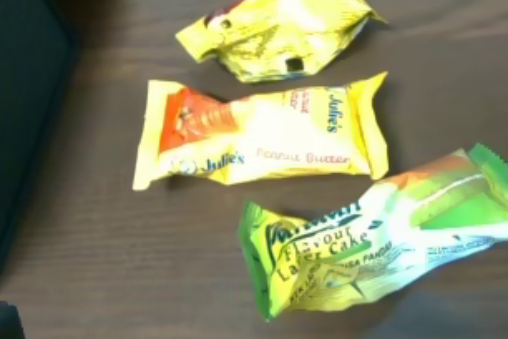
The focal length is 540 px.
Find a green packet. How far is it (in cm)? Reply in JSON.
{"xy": [439, 211], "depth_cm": 20.9}
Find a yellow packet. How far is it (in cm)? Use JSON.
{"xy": [294, 132], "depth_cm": 25.2}
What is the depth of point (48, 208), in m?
0.272
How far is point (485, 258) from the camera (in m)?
0.218
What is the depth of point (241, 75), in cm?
30.3
